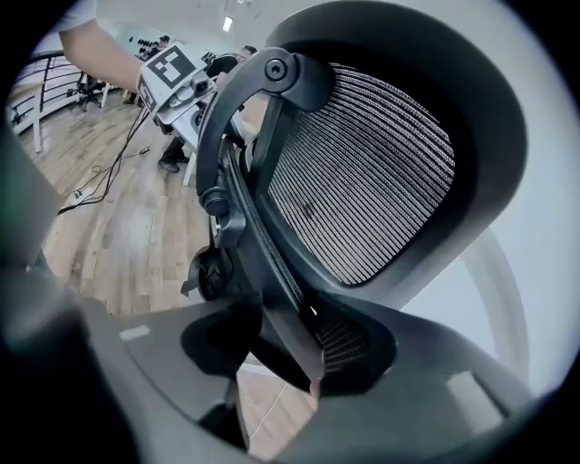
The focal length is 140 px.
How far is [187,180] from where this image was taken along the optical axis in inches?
51.90

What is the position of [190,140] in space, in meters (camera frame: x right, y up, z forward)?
(-0.149, 0.132, 0.158)

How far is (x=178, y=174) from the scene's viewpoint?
1.378 metres

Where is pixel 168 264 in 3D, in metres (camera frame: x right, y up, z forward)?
(-0.920, -0.268, 0.815)

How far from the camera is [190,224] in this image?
45.27 inches

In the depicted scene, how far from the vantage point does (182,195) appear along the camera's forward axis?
1.261m

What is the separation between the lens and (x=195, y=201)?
134.1 centimetres

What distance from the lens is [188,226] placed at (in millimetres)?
1120

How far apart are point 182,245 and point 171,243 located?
0.305 feet

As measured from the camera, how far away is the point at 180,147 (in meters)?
1.364

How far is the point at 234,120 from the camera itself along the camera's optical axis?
0.190 meters

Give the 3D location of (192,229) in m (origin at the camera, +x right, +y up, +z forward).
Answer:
(-0.917, -0.009, 1.132)

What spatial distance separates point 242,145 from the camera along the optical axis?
8.53 inches
